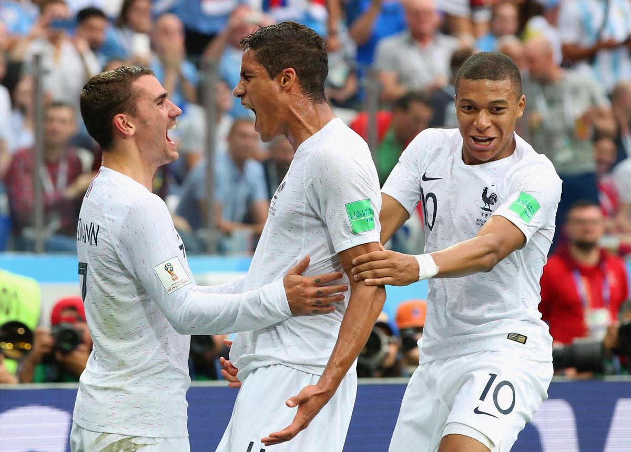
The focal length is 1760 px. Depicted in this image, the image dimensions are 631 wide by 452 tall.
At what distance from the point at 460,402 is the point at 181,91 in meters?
7.78

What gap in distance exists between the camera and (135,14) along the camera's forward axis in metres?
17.9

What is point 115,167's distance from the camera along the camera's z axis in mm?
6863

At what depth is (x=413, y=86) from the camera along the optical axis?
15930 millimetres

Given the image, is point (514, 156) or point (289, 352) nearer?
point (289, 352)

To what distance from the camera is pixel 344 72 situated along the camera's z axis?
50.9 ft

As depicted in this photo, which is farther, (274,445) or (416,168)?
(416,168)

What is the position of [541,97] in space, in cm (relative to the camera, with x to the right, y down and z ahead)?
(207, -118, 1616)

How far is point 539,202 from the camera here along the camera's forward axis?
25.1ft

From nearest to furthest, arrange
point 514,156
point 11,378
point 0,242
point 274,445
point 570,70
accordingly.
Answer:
point 274,445 → point 514,156 → point 11,378 → point 0,242 → point 570,70

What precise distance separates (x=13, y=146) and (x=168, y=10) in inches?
176

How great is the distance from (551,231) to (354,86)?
7.59 metres

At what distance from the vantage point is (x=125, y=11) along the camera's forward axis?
17.9 meters

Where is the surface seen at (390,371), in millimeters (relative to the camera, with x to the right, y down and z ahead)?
(508, 988, 11961)

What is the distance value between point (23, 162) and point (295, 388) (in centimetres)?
826

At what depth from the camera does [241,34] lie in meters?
17.4

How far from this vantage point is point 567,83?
17125mm

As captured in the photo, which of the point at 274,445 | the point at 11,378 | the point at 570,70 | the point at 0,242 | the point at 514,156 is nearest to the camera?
the point at 274,445

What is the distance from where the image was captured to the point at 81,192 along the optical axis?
14305 mm

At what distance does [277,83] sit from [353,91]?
8747mm

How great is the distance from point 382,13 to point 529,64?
2.54 m

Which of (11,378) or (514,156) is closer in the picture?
(514,156)

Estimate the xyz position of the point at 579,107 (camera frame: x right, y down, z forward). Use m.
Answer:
(2.52, -1.13, 16.80)
